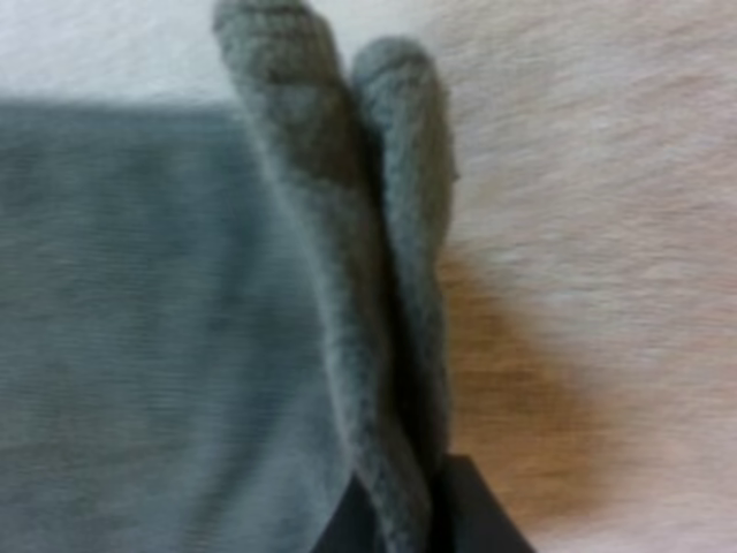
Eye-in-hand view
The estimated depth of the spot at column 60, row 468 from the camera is 17.9 centimeters.
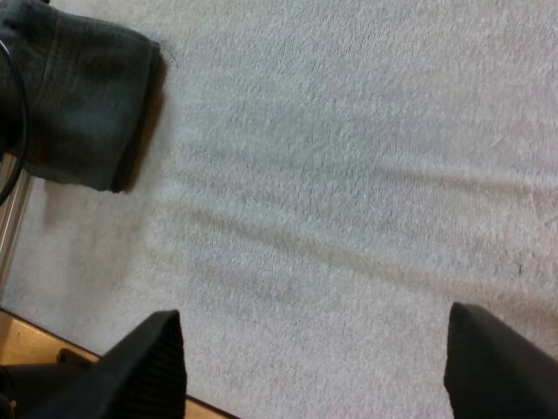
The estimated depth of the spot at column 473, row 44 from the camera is 36.9 centimeters.
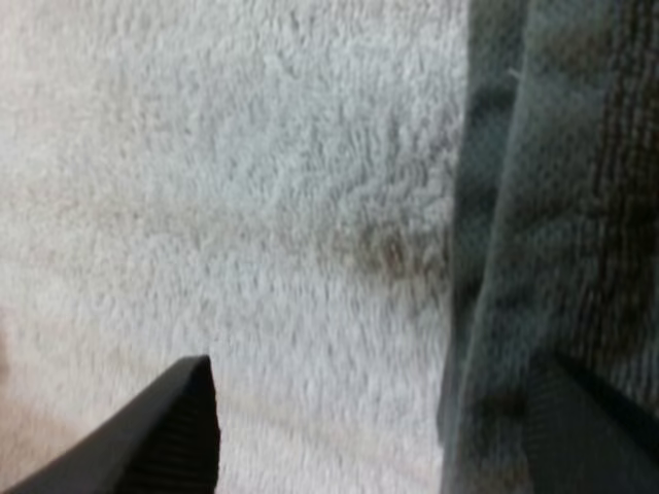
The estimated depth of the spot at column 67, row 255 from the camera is 25.4 centimeters.
